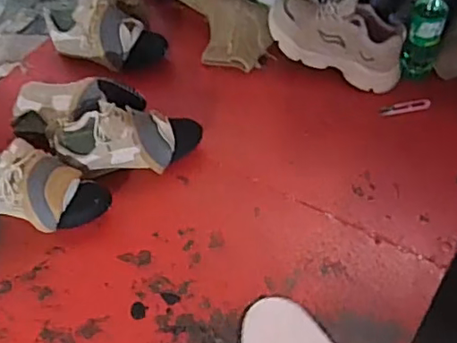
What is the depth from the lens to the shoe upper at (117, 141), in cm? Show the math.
Edge pixels: (49, 137), (202, 137)
Real span across the line of sight: about 28.0 cm
Apparent span = 202 - 49 = 153 px
Focal length: about 550 px
Depth = focal length * real span / apparent span = 550 * 28.0 / 153 = 100.7 cm
